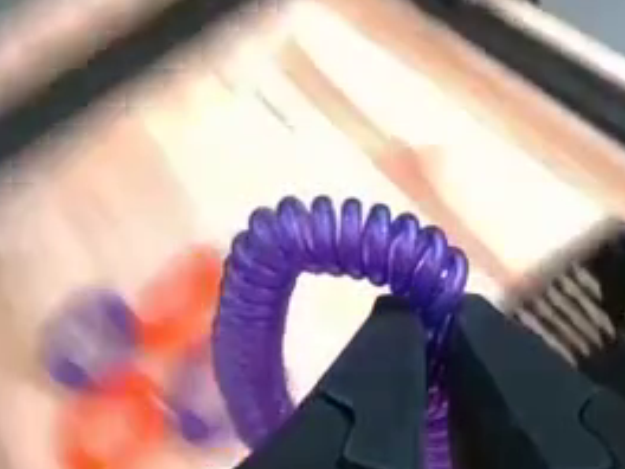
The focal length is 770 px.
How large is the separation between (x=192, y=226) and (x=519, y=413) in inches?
15.02

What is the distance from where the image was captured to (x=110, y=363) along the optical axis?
397mm

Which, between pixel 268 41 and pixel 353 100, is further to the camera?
pixel 268 41

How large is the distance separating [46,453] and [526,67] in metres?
0.316

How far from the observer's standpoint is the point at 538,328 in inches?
11.53

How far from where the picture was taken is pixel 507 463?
71 millimetres

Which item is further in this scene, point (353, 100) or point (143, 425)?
point (353, 100)

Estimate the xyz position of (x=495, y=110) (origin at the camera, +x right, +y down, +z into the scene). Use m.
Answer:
(0.101, -0.068, 0.415)

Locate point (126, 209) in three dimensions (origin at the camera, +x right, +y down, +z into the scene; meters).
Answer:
(-0.110, -0.015, 0.470)

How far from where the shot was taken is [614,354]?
0.307 m

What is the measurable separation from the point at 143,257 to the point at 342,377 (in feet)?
1.228

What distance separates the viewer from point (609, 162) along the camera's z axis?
1.213ft

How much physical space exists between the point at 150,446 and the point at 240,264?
27.0 centimetres

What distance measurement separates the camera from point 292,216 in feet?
0.374

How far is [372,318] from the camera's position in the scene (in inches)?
3.83

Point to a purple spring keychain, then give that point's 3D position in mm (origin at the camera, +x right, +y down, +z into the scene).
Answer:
[342, 249], at (4, 2, 109)

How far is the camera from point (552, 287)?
0.939 ft

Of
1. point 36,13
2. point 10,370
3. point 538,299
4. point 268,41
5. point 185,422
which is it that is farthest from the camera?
point 36,13
